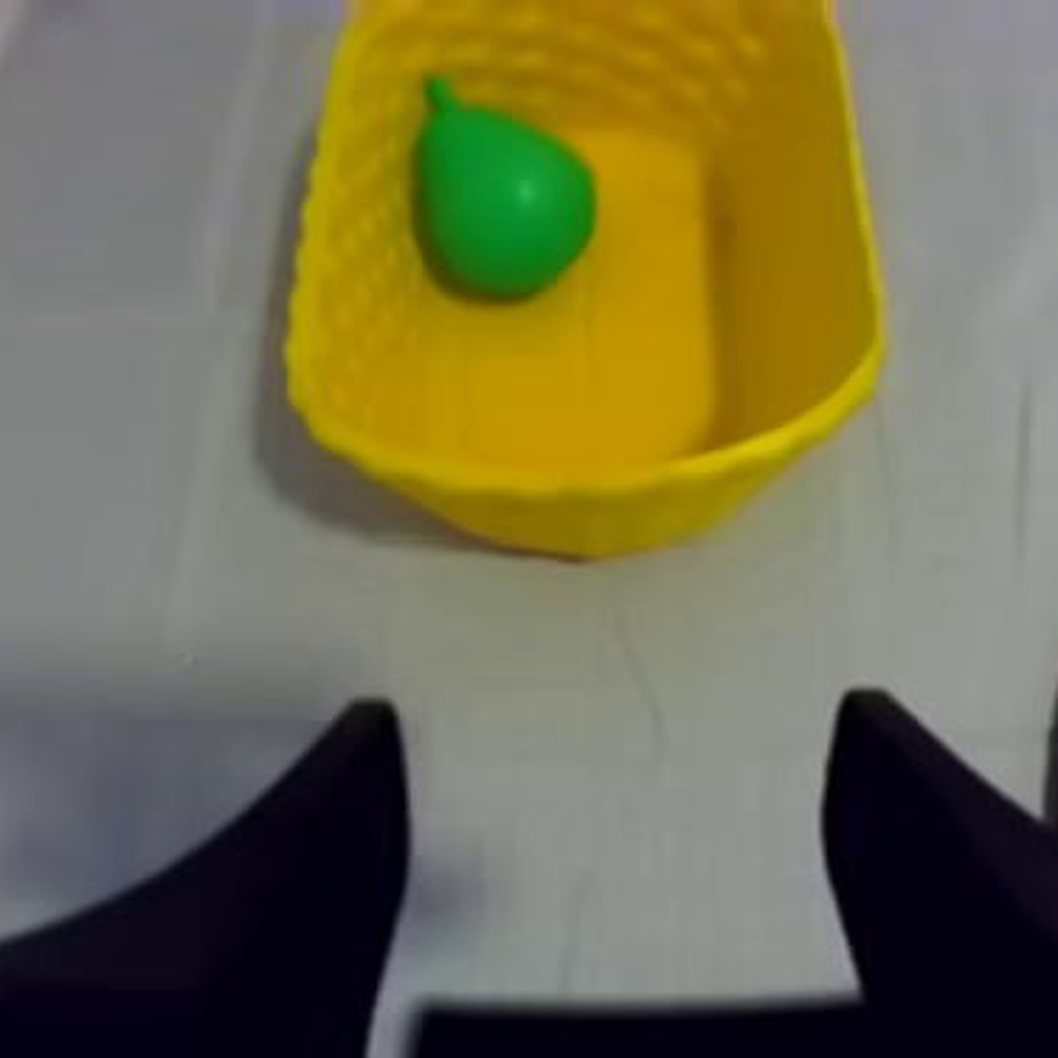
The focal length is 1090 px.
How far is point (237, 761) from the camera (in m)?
0.40
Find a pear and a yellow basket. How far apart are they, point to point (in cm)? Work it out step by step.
Pear: at (507, 184), depth ≈ 40.8 cm
Yellow basket: at (578, 412), depth ≈ 44.6 cm
Difference in the image plane ≈ 9.0 cm
Depth difference = 44.6 - 40.8 = 3.8 cm
Straight-line distance = √(difference in the image plane² + depth difference²) = √(9.0² + 3.8²) = 9.8 cm
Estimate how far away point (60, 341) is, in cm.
45.9
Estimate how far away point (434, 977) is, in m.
0.38
